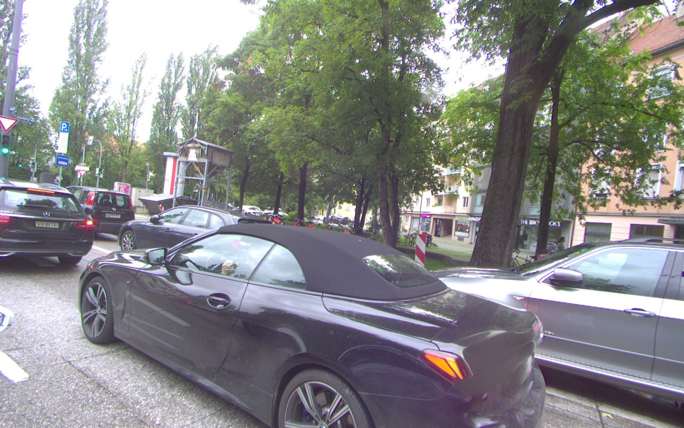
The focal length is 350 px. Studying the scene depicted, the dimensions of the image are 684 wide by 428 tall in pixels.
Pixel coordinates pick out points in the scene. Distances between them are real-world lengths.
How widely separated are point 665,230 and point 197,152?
115 ft

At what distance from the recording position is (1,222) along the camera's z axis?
211 inches

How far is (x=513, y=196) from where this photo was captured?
370 inches

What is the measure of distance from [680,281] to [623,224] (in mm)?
29323

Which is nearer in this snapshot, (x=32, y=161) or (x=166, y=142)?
(x=32, y=161)

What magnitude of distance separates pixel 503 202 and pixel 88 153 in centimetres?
6652

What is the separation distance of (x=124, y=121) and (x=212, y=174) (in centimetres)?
5033

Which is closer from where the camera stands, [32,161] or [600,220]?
[600,220]

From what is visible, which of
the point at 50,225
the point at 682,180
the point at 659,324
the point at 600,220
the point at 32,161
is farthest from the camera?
the point at 32,161

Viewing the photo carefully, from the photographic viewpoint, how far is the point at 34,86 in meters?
45.2

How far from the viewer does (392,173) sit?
475 inches

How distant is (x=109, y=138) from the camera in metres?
53.6

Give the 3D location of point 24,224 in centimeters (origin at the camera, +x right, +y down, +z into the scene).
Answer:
(-488, 1, 537)

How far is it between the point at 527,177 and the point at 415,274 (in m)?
8.49

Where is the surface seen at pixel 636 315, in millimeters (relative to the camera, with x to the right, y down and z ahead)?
(2831, 856, 3400)

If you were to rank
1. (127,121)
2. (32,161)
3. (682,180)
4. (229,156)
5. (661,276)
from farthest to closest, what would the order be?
(127,121)
(32,161)
(682,180)
(229,156)
(661,276)

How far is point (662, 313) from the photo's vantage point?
11.0 feet

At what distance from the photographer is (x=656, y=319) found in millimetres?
3355

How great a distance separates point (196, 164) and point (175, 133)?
58.3 meters

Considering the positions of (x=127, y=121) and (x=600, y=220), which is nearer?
(x=600, y=220)

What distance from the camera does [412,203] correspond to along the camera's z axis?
26116 mm

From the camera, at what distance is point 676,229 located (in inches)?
922

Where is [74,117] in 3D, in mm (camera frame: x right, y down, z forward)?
(-36553, -13831, 47839)
